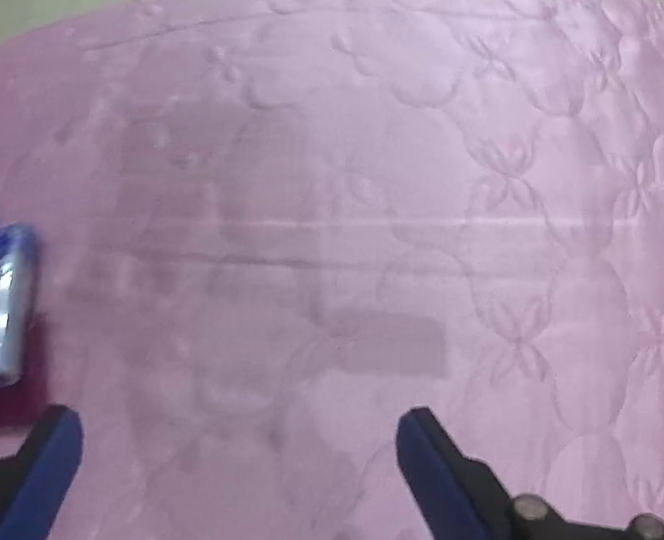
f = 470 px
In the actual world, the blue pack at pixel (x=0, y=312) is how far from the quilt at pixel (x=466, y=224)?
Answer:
0.211m
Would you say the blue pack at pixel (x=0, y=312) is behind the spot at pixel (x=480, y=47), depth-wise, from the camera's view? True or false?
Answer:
False
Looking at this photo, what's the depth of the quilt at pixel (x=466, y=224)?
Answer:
0.188m
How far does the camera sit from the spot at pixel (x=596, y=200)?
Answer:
0.186m
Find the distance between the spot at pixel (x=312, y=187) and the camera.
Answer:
0.201m
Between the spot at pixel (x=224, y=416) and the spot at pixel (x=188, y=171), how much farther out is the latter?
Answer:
0.041m
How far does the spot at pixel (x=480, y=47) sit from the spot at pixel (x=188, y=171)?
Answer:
0.165m
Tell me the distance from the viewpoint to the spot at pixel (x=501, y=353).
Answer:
0.169m
